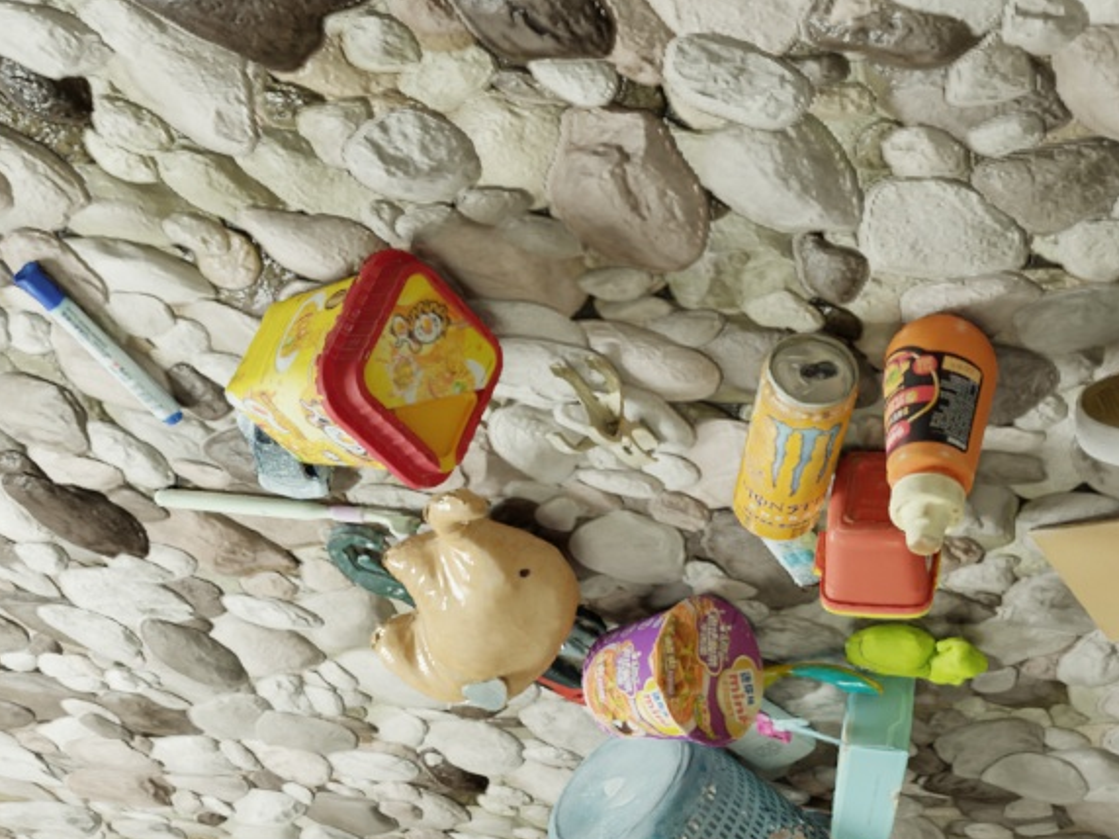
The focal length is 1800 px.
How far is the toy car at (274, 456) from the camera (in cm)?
119.4
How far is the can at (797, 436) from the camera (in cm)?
109.9
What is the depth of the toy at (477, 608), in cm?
126.2
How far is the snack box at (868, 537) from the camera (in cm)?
114.5
